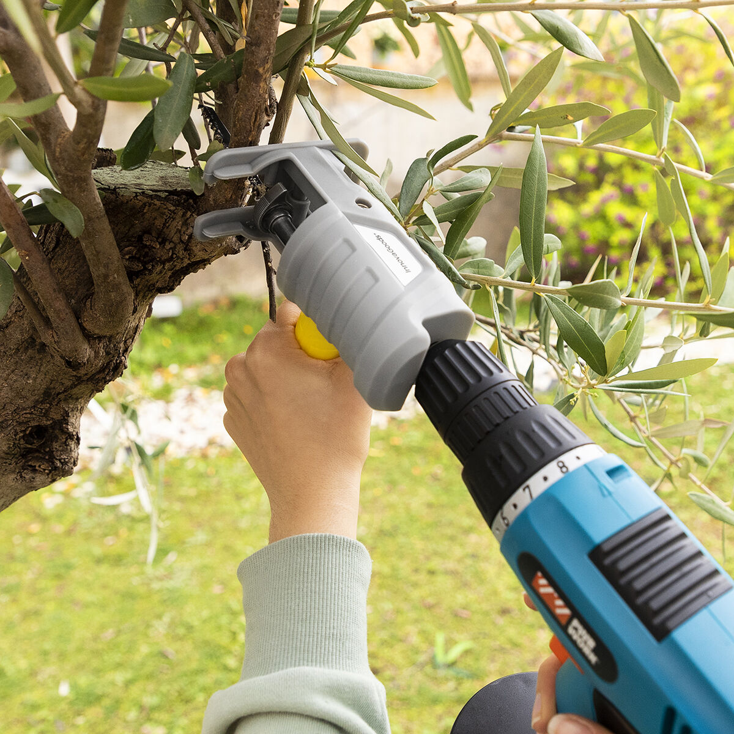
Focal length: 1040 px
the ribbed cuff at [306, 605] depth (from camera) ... 555 mm
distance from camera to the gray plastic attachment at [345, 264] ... 501 mm
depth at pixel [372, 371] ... 495 mm
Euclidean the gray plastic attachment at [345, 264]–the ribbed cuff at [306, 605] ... 186 mm
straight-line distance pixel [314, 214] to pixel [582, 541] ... 201 mm
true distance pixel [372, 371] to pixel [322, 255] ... 62 mm
